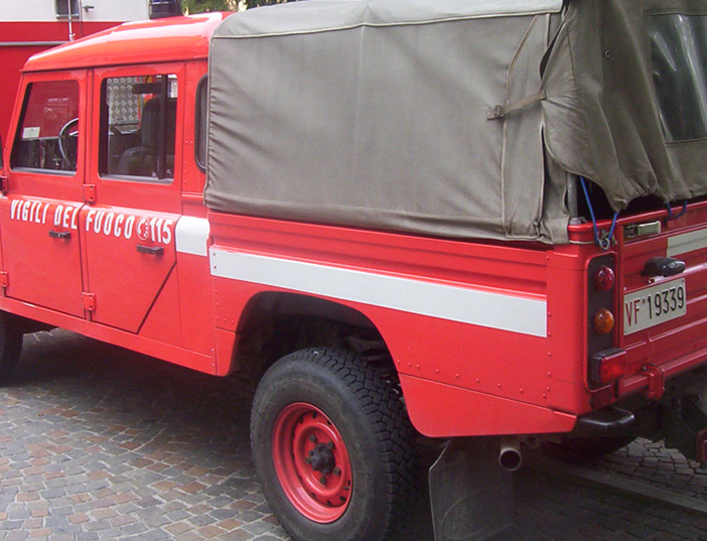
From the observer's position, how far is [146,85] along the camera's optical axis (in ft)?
16.7

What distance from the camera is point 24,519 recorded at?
15.4 feet

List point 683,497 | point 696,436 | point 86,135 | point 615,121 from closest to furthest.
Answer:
1. point 615,121
2. point 696,436
3. point 683,497
4. point 86,135

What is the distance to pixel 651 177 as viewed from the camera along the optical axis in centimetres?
337

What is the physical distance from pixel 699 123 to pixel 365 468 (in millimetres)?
2033

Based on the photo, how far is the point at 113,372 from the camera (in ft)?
23.5

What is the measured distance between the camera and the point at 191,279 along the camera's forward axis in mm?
4701

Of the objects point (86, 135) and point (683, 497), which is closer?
point (683, 497)

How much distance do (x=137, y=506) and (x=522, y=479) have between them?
82.7 inches

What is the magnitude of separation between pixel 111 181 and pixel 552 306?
311cm

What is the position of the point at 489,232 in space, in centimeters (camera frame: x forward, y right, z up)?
(335, 52, 14)

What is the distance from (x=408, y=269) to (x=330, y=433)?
3.07ft

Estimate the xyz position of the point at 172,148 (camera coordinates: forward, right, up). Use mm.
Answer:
(4936, -982, 665)

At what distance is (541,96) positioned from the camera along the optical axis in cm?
319

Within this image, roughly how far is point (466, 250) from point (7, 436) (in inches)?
147

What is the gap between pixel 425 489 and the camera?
16.8 ft

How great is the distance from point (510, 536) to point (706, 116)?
2191mm

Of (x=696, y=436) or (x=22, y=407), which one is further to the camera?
(x=22, y=407)

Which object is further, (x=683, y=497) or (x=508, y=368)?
(x=683, y=497)

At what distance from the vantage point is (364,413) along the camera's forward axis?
386 cm

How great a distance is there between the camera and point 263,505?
481 cm

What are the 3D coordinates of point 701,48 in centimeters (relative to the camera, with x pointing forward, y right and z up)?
(373, 148, 94)

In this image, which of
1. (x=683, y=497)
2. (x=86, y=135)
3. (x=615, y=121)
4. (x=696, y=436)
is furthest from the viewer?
(x=86, y=135)
